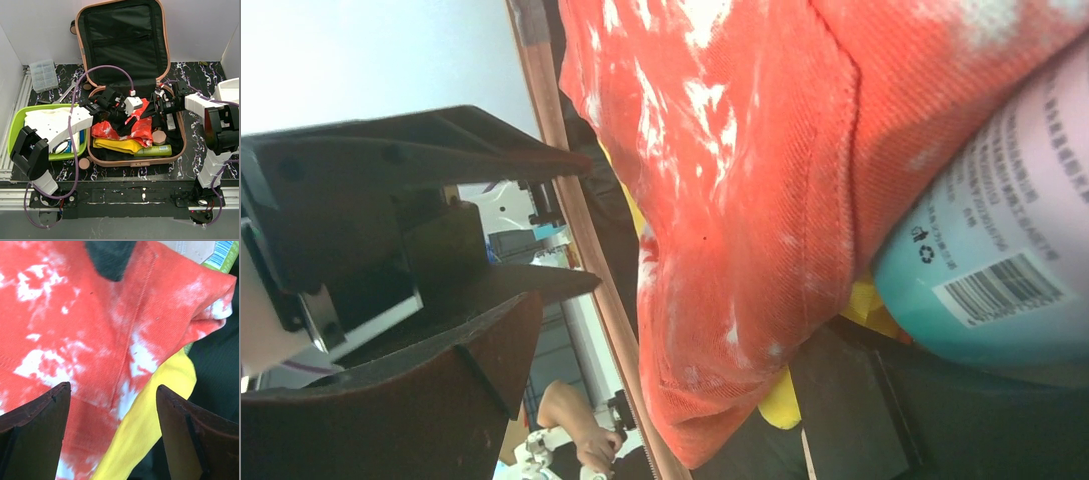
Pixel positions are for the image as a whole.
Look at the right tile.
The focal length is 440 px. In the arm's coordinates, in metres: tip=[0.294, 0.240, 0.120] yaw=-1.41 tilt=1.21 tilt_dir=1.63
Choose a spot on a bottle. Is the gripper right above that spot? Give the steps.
Bottle: at (1001, 261)
Going straight down, the gripper lands at: (682, 293)
Gap right in the image ≈ 0.066 m
Gap up in the image ≈ 0.074 m
Image right, in the arm's axes = (cos(yaw), sin(yaw)) = (cos(-1.41), sin(-1.41)) = (0.160, -0.987)
Image up, in the arm's axes = (-sin(yaw), cos(yaw)) = (0.987, 0.160)
Move = gap right · image right + gap up · image up = 0.066 · (0.160, -0.987) + 0.074 · (0.987, 0.160) = (0.084, -0.053) m
Target = tip + move = (0.294, 0.240) + (0.084, -0.053) = (0.378, 0.187) m
Length of the move = √(0.084² + (-0.053)²) = 0.099 m
Lined up (within 0.02 m)? 0.099 ≥ 0.02, so no
